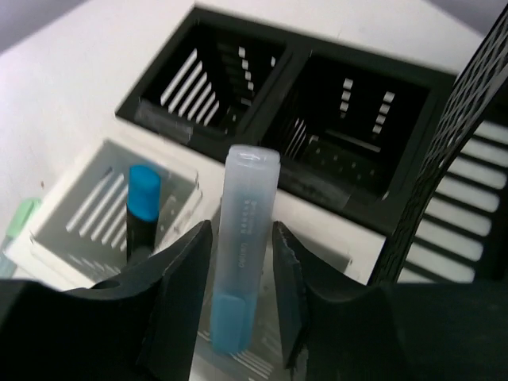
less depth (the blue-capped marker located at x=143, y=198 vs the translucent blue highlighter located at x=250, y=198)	The translucent blue highlighter.
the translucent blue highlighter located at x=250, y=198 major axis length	10.4 cm.
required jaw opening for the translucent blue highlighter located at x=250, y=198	2.2 cm.
